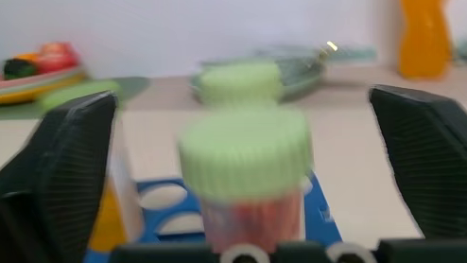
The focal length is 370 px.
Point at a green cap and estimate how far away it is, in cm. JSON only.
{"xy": [239, 153], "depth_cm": 10.0}
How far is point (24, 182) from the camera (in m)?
0.063
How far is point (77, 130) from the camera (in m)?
0.076
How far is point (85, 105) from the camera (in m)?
0.085
